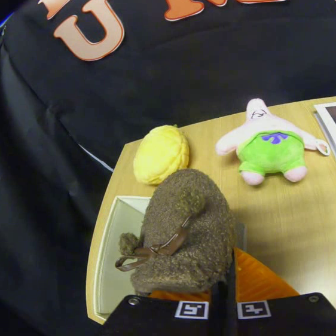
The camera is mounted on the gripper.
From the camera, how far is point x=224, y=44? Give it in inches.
18.2 inches
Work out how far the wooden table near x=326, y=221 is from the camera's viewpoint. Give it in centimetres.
26.8 centimetres
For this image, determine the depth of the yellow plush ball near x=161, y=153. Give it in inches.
18.7 inches
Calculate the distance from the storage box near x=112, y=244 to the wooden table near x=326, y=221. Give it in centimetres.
39.7 centimetres
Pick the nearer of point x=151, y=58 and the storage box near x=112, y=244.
the storage box near x=112, y=244
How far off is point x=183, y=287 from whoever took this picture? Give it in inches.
3.4 inches
